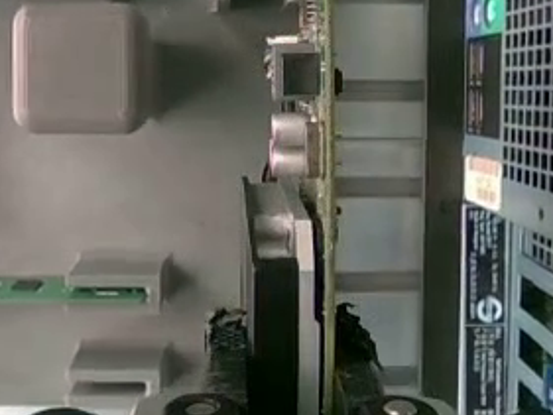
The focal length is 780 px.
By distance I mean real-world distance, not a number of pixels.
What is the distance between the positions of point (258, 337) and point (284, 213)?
0.078 feet

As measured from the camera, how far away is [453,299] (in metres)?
0.317

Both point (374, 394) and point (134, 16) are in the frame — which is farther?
point (134, 16)

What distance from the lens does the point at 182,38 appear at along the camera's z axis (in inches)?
11.97

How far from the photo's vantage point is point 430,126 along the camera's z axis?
0.305 m

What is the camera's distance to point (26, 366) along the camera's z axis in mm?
318

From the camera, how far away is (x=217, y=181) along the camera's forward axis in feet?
1.026

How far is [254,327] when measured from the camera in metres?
0.138

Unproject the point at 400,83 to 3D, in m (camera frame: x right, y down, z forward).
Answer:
(0.051, -0.051, 0.317)

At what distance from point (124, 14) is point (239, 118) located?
146 mm

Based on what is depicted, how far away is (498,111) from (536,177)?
0.037 meters

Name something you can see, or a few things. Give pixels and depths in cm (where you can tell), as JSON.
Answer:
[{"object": "grey fixture tray", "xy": [18, 207], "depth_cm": 30.8}, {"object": "gpu", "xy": [311, 128]}]

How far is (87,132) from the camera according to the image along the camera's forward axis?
0.562 feet

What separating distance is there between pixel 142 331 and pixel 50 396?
0.046 metres

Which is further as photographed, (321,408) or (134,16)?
(134,16)

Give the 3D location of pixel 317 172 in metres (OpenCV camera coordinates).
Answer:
(0.008, -0.007, 0.149)

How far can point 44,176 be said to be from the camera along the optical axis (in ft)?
1.007

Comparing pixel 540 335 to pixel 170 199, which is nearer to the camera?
pixel 540 335
